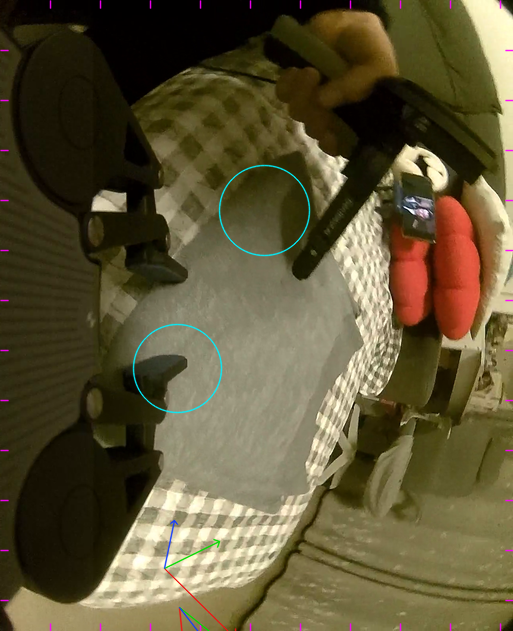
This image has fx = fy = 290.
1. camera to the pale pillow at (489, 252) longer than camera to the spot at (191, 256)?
Yep.
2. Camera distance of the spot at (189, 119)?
About 18.5 cm from the camera.
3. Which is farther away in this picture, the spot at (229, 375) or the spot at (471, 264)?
Farther: the spot at (471, 264)
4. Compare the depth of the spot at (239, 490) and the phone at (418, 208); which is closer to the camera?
The spot at (239, 490).
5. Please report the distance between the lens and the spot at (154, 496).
About 18.0 cm from the camera.
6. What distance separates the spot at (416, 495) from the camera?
Maybe 132.2 cm.
